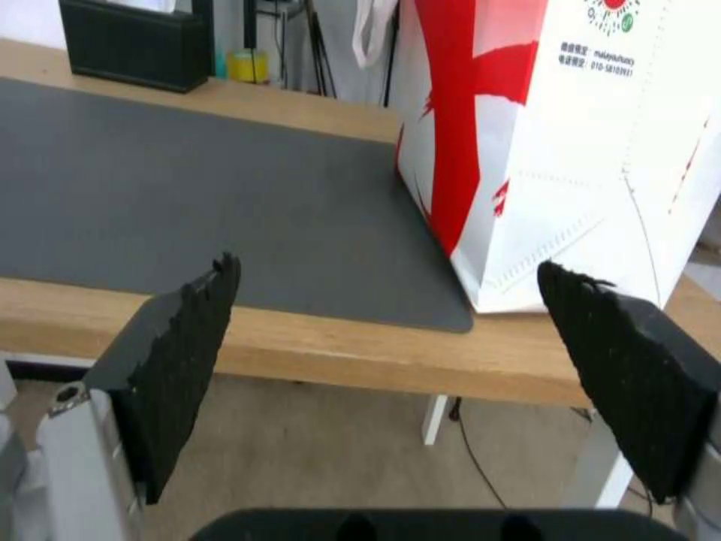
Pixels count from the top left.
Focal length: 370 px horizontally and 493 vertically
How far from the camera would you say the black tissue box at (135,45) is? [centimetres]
62.1 centimetres

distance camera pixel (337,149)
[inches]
22.0 inches

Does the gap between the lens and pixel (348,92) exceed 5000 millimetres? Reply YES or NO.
NO

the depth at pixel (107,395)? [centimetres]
6.9 centimetres

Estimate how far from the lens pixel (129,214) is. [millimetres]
342 millimetres

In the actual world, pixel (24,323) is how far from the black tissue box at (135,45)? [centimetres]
52.7 centimetres

